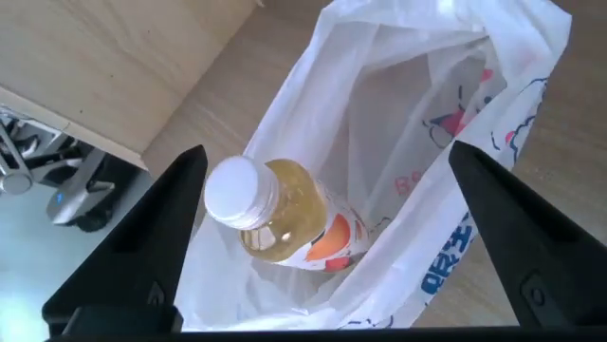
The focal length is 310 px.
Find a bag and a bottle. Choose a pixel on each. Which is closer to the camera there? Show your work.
Bag: at (420, 72), depth ≈ 32.1 cm
Bottle: at (304, 232), depth ≈ 18.3 cm
Depths: 18.3 < 32.1
Closer: bottle
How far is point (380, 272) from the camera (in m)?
0.175
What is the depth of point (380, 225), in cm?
27.9
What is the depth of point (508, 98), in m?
0.193
